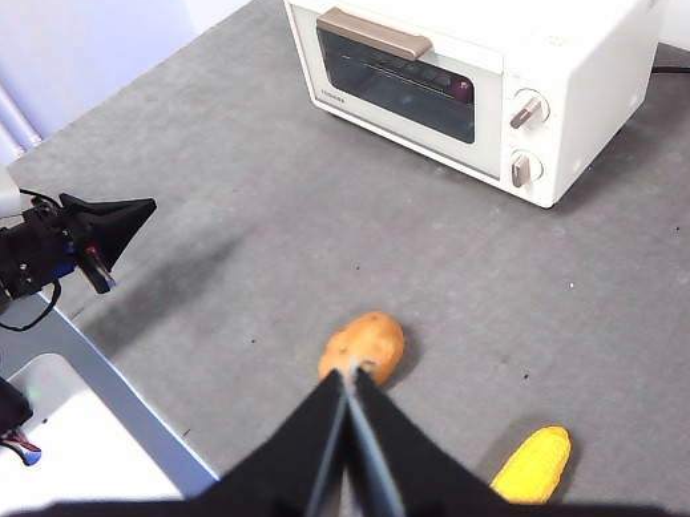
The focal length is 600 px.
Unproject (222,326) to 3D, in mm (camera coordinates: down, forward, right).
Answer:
(74, 649, -132)

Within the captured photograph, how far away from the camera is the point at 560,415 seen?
528 millimetres

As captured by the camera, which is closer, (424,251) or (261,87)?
(424,251)

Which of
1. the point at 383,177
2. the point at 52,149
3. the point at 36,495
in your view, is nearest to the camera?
the point at 36,495

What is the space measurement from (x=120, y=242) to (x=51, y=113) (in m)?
1.136

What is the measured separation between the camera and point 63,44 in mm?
1484

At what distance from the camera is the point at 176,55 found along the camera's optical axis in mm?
990

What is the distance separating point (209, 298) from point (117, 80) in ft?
3.864

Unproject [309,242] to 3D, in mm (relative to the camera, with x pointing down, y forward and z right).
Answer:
(-19, 702, -42)

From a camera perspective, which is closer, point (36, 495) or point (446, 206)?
point (36, 495)

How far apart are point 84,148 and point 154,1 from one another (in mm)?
882

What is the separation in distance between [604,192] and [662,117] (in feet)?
0.472

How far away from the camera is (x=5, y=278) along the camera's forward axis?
1.681ft

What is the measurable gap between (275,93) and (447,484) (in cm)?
85.6

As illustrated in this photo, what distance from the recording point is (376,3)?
611 mm

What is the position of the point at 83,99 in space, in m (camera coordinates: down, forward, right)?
(-0.416, 1.583, -0.683)

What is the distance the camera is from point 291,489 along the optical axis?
8.0 cm

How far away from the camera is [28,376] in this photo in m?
0.649

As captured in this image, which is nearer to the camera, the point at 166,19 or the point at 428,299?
the point at 428,299

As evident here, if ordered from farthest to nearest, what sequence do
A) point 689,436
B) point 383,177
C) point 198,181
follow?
point 198,181 → point 383,177 → point 689,436

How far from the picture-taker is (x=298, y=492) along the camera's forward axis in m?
0.080

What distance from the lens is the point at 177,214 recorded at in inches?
30.17

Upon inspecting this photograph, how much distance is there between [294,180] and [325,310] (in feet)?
0.678
